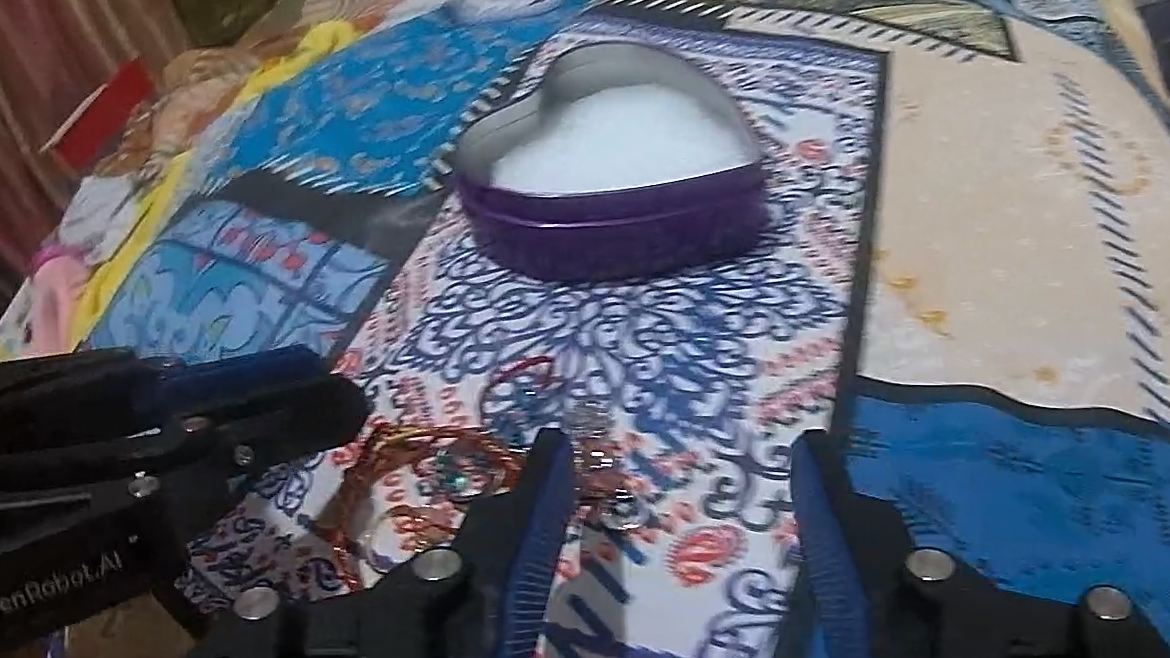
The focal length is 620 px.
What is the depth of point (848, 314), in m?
0.180
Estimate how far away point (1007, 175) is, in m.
0.222
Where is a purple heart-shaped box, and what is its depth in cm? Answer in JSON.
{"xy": [702, 218], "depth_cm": 18.6}
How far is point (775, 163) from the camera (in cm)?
23.4
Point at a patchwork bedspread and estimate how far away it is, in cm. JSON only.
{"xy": [1002, 277], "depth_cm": 18.7}
